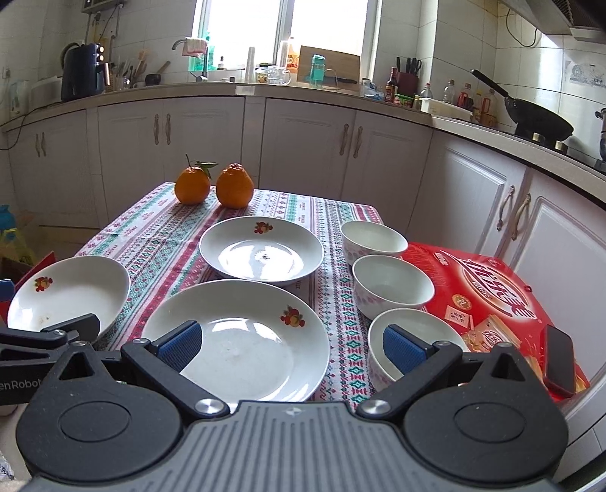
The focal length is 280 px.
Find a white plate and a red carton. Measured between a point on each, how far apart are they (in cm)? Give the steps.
White plate: pixel (276, 251), depth ≈ 44.7 cm
Red carton: pixel (480, 298), depth ≈ 43.1 cm
Difference in the image plane ≈ 37.8 cm
Depth difference = 44.7 - 43.1 = 1.6 cm
Total distance = √(difference in the image plane² + depth difference²) = √(37.8² + 1.6²) = 37.8 cm
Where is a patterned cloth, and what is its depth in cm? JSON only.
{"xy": [154, 238], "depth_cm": 44.8}
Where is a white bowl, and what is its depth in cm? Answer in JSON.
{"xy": [386, 282], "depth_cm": 38.0}
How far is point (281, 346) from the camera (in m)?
0.29
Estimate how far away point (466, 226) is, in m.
0.85
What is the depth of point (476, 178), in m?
0.80
